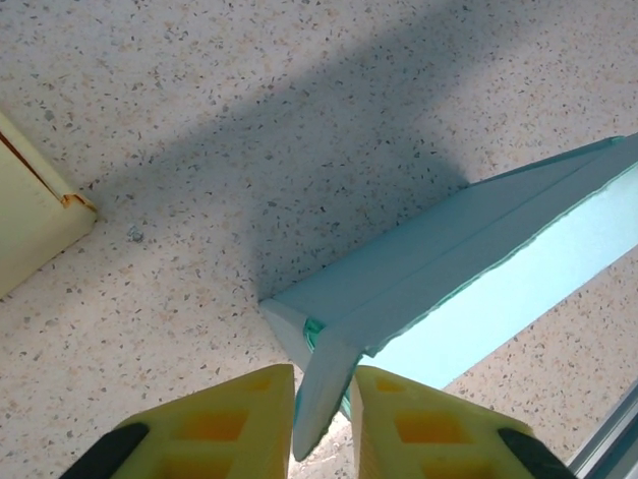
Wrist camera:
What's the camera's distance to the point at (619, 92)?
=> 29.9 cm.
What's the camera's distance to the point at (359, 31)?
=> 24.2 cm.
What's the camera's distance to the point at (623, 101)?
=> 30.0 cm.
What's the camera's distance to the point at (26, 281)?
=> 18.7 cm.
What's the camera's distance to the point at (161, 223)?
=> 20.5 cm.
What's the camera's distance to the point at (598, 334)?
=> 28.0 cm.
